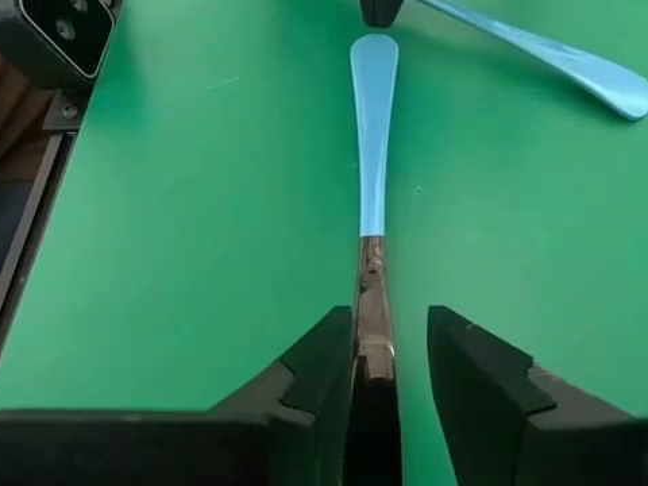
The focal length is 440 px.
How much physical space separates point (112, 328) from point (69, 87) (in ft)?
0.407

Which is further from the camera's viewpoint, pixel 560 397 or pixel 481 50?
pixel 481 50

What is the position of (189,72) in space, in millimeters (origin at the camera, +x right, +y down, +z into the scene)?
(-64, -82, 213)

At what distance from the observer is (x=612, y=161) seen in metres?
0.167

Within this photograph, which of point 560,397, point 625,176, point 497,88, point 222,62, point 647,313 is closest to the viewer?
point 560,397

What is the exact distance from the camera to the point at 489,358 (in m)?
0.074

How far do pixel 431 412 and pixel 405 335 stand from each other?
1.04 inches

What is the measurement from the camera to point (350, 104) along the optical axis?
7.61 inches

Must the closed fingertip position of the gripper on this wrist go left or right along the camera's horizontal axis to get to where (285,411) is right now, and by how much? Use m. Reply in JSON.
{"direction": "left", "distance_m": 0.022}

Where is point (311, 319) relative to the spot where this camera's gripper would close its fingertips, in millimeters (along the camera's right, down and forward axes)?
(-21, 8, 50)

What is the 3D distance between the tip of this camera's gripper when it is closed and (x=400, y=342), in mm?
47

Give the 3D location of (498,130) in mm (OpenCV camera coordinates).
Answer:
(73, -47, 179)

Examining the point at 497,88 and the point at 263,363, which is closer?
the point at 263,363

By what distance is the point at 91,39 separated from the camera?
0.215 meters

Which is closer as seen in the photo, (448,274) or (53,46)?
(448,274)

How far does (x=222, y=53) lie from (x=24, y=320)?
0.144 m

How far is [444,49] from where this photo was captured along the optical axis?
0.200 m

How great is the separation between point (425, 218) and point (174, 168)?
108mm

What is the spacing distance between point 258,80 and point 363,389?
14.6cm

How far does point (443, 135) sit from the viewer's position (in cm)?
18.2

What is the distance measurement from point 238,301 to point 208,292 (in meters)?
0.012

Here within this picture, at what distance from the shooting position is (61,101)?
0.221 metres

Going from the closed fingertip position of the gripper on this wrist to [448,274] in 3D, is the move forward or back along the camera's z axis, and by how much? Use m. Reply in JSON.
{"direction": "forward", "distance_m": 0.050}

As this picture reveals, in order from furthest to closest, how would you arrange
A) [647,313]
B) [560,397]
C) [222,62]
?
[222,62], [647,313], [560,397]

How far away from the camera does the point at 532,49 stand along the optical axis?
18.2cm

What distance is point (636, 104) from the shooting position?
0.169 meters

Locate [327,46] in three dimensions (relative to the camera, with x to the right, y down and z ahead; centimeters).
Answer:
(0.2, -9.4, 20.9)
